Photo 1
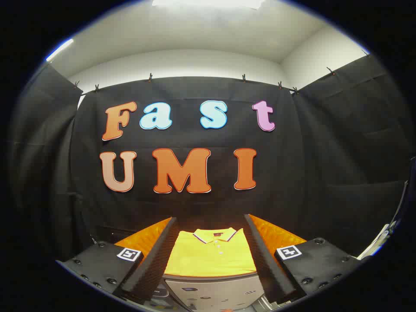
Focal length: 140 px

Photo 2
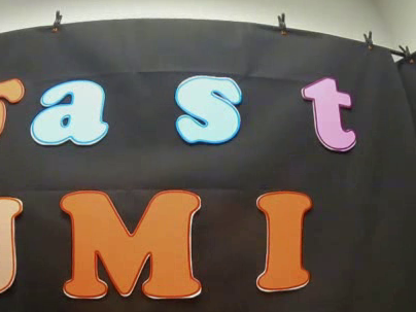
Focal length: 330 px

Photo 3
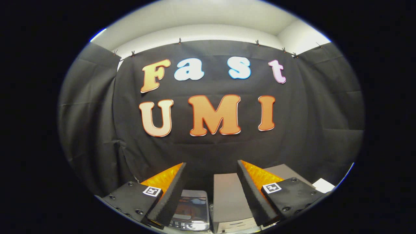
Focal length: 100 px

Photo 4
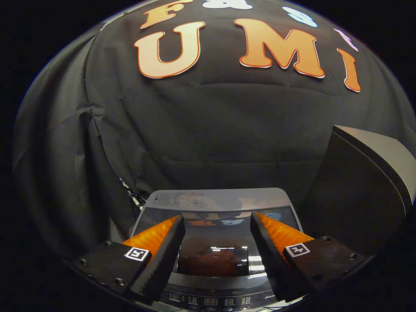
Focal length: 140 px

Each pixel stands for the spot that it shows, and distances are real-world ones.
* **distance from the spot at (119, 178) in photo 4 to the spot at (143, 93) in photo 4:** 19.9 inches.
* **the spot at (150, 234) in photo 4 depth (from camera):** 3.8 inches.
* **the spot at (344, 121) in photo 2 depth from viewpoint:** 46.2 inches.
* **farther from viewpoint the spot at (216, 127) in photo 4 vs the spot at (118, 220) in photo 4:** The spot at (118, 220) in photo 4.
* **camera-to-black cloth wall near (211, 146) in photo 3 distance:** 29.2 inches.
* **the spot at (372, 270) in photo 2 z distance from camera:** 38.6 inches.
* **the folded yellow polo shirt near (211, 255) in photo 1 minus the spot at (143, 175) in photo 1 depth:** -19.7 inches.
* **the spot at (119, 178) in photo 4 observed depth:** 25.1 inches.
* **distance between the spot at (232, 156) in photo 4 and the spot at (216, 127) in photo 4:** 6.2 inches.
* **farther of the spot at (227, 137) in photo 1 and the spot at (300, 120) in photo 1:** The spot at (300, 120) in photo 1.
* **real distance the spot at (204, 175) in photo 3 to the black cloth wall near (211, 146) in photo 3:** 12.3 inches.
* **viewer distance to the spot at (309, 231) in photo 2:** 38.5 inches.
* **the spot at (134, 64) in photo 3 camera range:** 28.2 inches.
